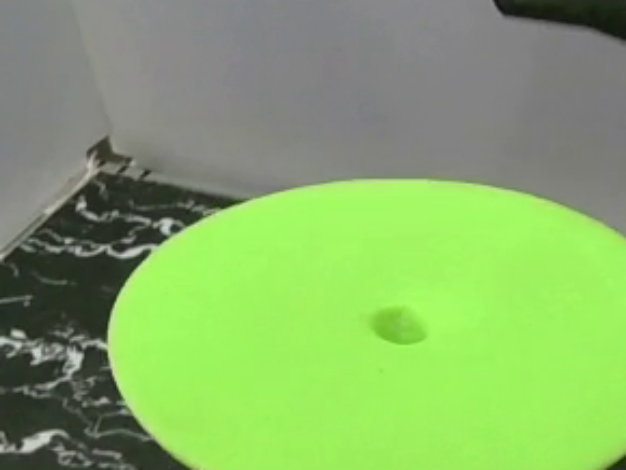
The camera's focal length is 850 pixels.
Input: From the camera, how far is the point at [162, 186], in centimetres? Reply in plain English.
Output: The camera is separated from the point at [162, 186] by 88.8 centimetres.
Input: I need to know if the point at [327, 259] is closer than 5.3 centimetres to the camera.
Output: nope
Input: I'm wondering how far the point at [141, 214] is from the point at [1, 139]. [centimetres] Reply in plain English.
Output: The 3D distance between the point at [1, 139] and the point at [141, 214] comes to 14.3 centimetres.
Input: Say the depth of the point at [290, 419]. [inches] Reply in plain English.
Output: The estimated depth of the point at [290, 419] from the camera is 3.6 inches.
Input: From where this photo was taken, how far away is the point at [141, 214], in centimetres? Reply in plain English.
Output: The estimated depth of the point at [141, 214] from the camera is 85.5 centimetres.
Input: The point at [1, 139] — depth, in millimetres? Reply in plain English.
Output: In camera coordinates, the point at [1, 139] has a depth of 837 millimetres.
